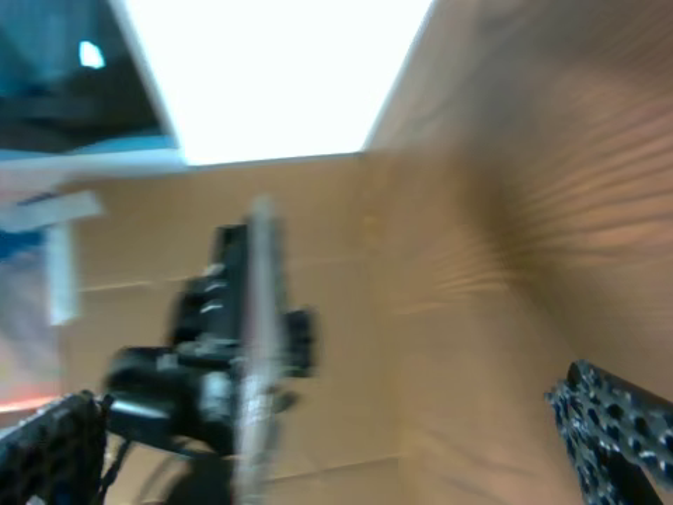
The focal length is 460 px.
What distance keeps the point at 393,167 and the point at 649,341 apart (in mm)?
503

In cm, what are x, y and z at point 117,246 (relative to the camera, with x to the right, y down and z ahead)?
(-38.1, -1.1, 77.0)

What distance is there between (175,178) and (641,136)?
73.2cm

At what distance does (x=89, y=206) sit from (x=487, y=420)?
70.7cm

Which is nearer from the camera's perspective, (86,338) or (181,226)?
(86,338)

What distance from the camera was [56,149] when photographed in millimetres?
785

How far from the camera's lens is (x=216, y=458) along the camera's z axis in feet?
1.004

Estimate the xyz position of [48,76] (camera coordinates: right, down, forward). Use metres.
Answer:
(-0.402, -0.246, 0.609)

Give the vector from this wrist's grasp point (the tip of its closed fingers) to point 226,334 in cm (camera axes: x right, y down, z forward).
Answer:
(-6.2, 1.5, 17.7)

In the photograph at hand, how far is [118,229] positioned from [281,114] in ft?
1.138

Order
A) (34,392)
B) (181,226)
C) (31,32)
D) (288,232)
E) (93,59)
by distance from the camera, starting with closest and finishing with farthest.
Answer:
1. (31,32)
2. (93,59)
3. (34,392)
4. (181,226)
5. (288,232)

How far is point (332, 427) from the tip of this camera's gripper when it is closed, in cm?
78.6

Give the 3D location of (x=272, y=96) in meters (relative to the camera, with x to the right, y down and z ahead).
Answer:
(-0.101, -0.246, 0.710)

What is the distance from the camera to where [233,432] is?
1.036 ft

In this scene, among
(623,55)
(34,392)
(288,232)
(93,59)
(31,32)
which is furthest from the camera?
(288,232)

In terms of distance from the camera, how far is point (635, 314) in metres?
0.307

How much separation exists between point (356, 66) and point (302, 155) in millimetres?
290

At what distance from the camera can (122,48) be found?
581 millimetres

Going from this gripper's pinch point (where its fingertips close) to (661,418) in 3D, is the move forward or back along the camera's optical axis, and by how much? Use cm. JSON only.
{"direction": "back", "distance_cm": 2.2}

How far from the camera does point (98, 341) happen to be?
2.383 feet

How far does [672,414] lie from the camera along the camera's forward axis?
7.3 cm

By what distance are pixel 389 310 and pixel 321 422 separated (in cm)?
23.7

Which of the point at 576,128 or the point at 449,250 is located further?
the point at 449,250

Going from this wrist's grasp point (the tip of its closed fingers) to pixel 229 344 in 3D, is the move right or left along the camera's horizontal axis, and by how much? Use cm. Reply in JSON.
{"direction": "left", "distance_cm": 6.0}

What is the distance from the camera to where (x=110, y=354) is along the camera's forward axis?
0.725 metres

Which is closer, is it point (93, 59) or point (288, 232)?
point (93, 59)

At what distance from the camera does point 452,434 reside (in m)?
0.624
